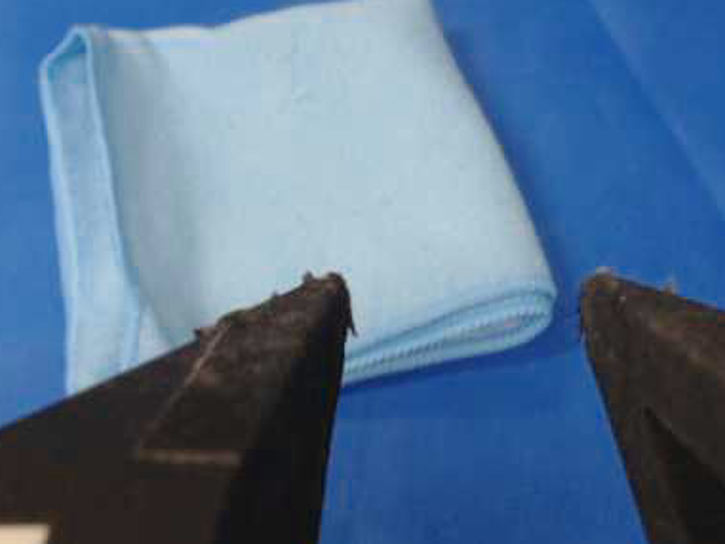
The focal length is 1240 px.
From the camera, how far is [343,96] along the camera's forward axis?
1.351ft

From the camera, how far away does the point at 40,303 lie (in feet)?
1.263

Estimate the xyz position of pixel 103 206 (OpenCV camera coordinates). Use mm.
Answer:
(-81, -21, 388)

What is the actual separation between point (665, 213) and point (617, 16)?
101 millimetres

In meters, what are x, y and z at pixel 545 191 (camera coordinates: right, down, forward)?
(0.060, -0.027, 0.408)

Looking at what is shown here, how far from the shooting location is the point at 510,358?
36.8cm

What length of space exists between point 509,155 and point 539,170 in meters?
0.012

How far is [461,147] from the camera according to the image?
397mm

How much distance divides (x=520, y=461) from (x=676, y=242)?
0.096m

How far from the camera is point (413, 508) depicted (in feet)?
1.110

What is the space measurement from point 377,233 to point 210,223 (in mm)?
52

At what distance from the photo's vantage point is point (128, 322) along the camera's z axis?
350mm

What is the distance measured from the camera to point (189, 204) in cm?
38.7

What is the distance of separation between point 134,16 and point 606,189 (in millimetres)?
194

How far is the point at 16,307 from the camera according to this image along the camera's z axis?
0.384 meters

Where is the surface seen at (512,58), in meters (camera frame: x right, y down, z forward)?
(0.055, -0.078, 0.452)

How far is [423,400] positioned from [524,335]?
36 mm

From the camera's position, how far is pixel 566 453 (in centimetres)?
34.7

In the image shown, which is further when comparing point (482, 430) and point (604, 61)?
point (604, 61)
